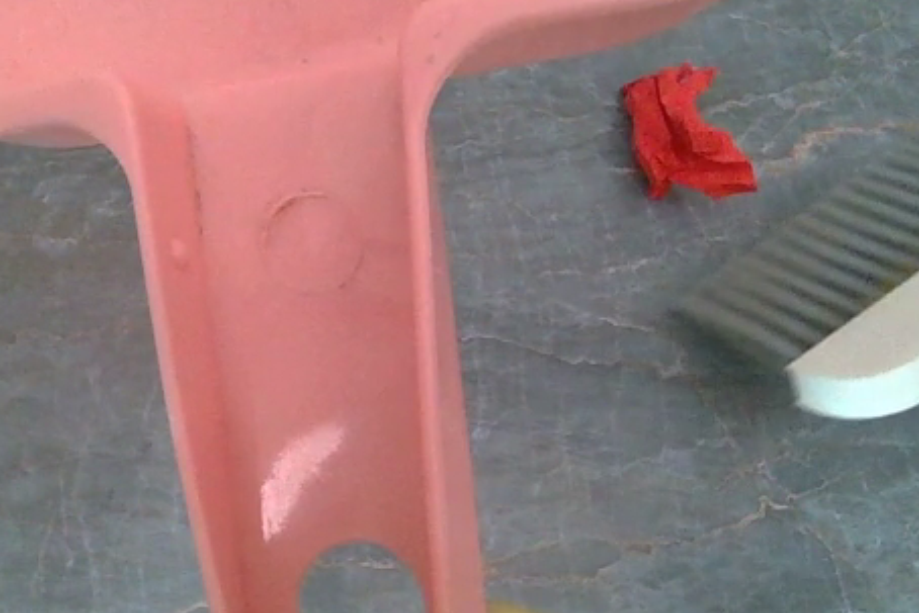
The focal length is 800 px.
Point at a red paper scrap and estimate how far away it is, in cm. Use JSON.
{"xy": [681, 150], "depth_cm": 36.4}
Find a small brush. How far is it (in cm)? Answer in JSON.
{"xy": [857, 266], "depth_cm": 37.1}
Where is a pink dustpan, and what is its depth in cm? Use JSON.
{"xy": [258, 33], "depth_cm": 10.4}
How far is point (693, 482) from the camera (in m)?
0.337
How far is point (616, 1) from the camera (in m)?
0.063
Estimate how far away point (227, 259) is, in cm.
7.8
